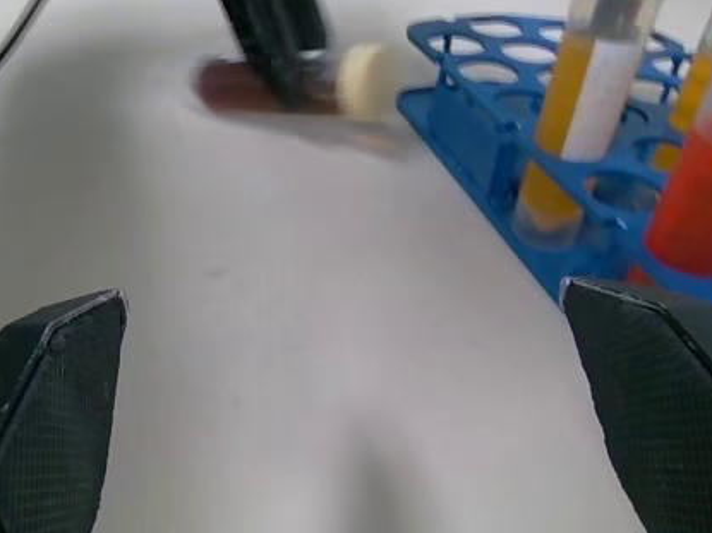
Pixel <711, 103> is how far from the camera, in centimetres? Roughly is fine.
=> Estimated at 18 centimetres.
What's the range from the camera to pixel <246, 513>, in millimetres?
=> The camera is 176 millimetres from pixel <246, 513>.
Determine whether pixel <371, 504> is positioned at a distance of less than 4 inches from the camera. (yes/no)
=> No.
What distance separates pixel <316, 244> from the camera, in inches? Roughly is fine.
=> I'd say 11 inches.
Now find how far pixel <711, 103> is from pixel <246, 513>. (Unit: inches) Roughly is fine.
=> Around 6 inches, point to point.
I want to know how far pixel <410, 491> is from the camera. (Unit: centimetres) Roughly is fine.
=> I'd say 19 centimetres.
